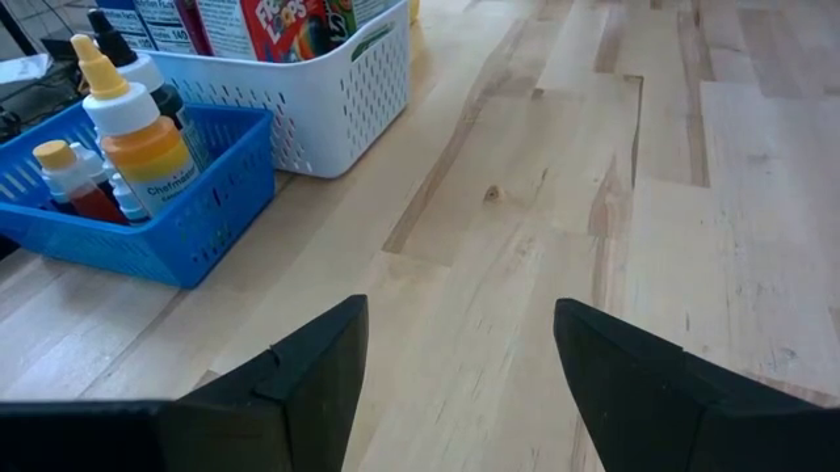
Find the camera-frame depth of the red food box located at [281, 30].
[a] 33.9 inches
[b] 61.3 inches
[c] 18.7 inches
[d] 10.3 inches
[d]
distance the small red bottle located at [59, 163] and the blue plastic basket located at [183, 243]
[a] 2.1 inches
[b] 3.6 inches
[b]
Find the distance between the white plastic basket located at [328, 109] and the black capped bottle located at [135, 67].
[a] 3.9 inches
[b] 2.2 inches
[a]
